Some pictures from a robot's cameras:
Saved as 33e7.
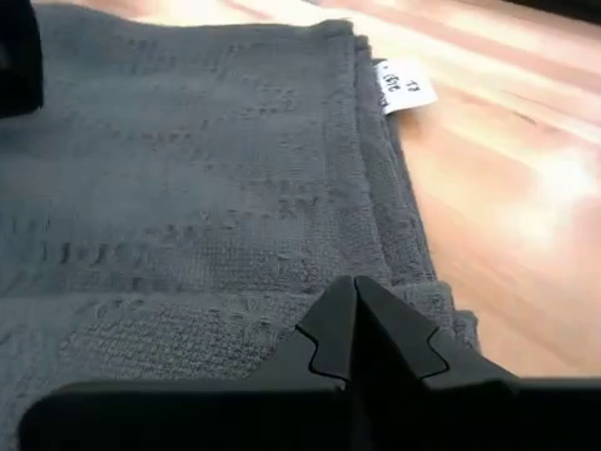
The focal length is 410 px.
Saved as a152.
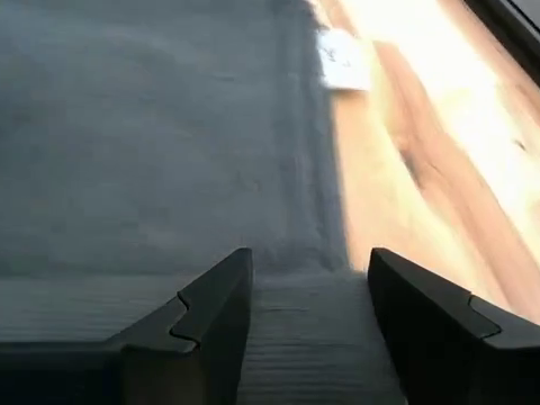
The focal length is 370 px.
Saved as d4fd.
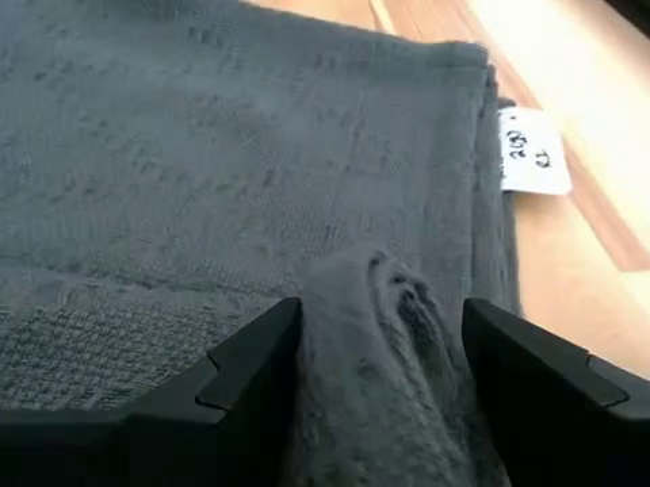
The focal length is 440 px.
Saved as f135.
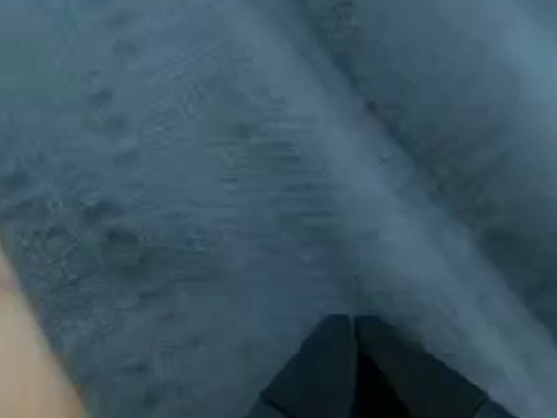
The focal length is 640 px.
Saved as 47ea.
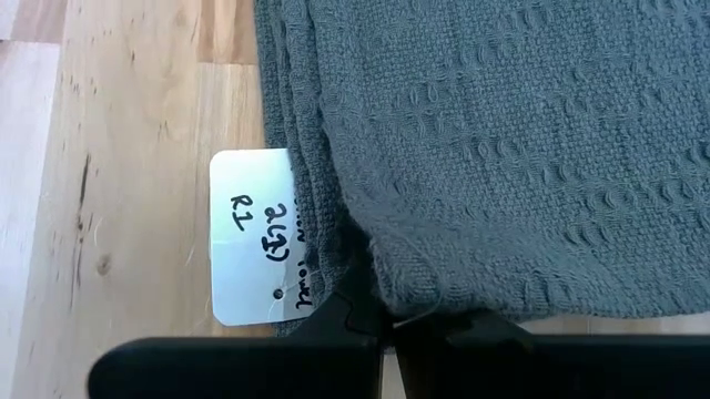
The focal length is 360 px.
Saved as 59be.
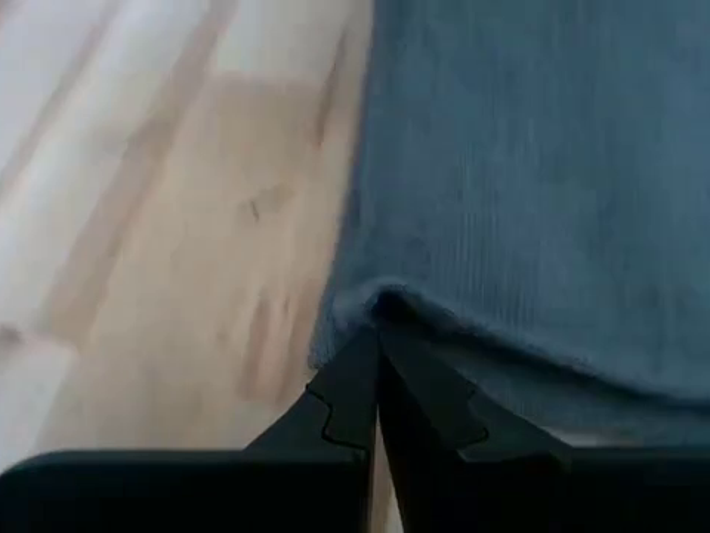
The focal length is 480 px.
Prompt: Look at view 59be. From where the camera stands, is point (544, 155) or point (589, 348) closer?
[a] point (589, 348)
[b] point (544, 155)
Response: a

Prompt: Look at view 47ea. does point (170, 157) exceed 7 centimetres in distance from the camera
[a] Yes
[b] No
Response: a

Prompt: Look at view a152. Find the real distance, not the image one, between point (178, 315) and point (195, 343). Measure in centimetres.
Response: 1 centimetre

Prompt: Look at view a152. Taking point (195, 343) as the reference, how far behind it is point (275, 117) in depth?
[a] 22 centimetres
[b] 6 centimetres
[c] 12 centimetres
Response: c

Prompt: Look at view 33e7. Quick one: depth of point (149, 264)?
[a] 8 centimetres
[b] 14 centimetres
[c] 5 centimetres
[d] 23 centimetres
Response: b

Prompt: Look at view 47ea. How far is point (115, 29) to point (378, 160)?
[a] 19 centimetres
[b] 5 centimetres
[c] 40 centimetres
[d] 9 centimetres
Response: d

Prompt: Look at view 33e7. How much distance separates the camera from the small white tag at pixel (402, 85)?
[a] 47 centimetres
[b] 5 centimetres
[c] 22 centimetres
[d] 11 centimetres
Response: c

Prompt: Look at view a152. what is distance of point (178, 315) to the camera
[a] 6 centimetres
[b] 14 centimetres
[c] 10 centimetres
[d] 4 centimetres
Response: a

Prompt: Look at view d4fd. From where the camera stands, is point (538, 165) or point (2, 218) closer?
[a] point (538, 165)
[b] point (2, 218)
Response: b

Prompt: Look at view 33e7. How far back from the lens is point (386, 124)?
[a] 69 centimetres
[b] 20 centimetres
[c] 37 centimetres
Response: b

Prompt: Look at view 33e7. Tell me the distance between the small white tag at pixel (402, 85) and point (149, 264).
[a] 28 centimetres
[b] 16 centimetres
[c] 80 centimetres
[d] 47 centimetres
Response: b

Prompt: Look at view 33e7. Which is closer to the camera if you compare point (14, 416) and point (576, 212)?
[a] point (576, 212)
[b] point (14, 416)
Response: b

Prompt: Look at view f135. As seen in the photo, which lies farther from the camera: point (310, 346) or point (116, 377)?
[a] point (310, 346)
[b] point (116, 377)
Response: b

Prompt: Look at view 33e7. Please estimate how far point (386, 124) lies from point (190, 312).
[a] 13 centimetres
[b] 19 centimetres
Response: a

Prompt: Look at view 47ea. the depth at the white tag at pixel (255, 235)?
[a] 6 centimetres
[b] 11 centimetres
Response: b

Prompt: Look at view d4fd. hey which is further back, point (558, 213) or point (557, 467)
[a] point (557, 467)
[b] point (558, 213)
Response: b

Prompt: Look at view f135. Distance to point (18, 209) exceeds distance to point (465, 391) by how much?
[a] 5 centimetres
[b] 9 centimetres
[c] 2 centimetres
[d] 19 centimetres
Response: a

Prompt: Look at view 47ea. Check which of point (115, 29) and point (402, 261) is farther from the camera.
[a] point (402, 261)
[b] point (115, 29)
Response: b

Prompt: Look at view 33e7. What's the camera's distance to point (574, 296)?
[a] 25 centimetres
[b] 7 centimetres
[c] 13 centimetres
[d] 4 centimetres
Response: c

